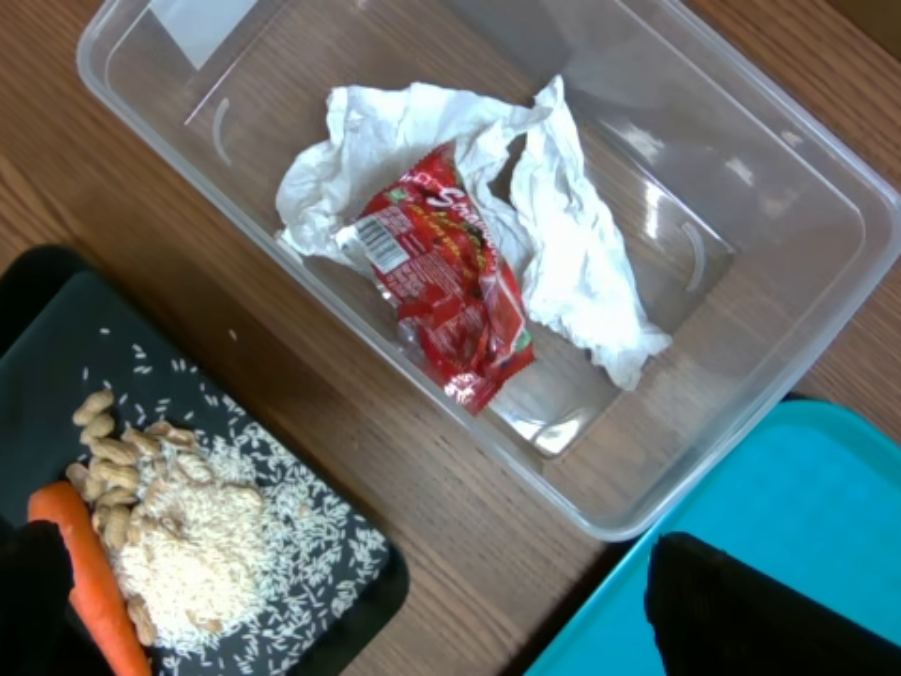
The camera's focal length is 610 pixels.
Given the gripper's current pointing direction, how far ahead of the fingertips is the carrot near 55,504?
A. 4 centimetres
B. 19 centimetres
C. 9 centimetres
-> B. 19 centimetres
Can you see if the teal tray near 819,504 is left of the fingertips?
A. No
B. Yes
-> A. No
In this wrist-cam shot, is the carrot near 55,504 on the left or the right side of the fingers?
A. right
B. left
-> B. left
What's the forward offset of the red wrapper near 423,237 from the fingertips along the tool axis?
A. 22 centimetres
B. 11 centimetres
-> A. 22 centimetres
For alignment with the white napkin near 556,235, is a rightward move of the end effector required?
A. No
B. Yes
-> B. Yes
After going 20 centimetres forward, am I still short of the white napkin near 556,235?
A. No
B. Yes
-> B. Yes
The red wrapper near 423,237 sits on which side of the fingers, left or right?
A. left
B. right
-> B. right
